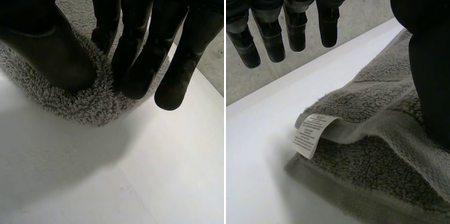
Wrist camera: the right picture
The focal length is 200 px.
deeper object, the point at (228,197) vs the point at (275,125)	the point at (275,125)
deeper object, the point at (276,140) vs the point at (257,179)	the point at (276,140)
deeper object, the point at (374,32) vs the point at (333,57)	the point at (374,32)
estimated depth of the point at (376,5)	29 in
estimated 3D distance, the point at (376,5) to the point at (275,125)	26 in
range the point at (374,32) to the point at (257,179)	25 in
the point at (333,57) → the point at (276,140) length	15 in
